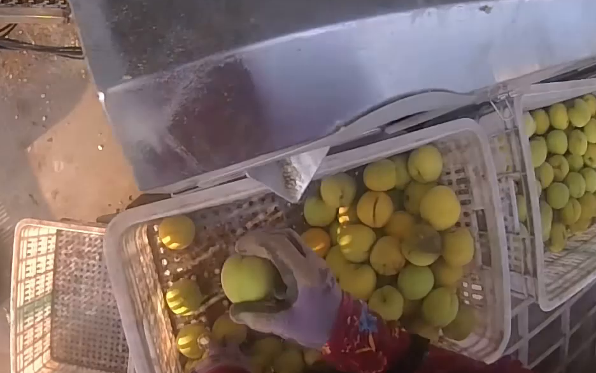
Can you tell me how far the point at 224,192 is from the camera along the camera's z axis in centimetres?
40.6

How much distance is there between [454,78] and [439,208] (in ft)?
1.357

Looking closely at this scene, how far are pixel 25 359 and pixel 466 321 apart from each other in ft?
3.742

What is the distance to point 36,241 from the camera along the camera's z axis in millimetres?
910

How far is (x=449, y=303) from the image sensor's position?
546mm

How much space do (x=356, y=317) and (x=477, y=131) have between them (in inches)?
12.46

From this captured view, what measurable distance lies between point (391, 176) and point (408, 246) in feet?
0.385

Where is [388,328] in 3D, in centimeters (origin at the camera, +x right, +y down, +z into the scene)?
(10.1, 14.2, 38.2)

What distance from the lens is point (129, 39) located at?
4.59 inches

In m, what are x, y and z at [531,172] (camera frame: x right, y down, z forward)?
(0.374, -0.023, 0.536)

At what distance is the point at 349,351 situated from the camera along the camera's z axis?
1.181 ft

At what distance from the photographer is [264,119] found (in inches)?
5.95

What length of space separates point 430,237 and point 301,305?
0.257 meters

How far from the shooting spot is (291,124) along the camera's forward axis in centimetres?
15.9

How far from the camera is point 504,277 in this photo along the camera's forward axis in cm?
50.9

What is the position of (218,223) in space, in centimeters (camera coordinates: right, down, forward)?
(-13.8, 6.4, 66.7)

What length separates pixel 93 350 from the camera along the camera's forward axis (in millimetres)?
1082
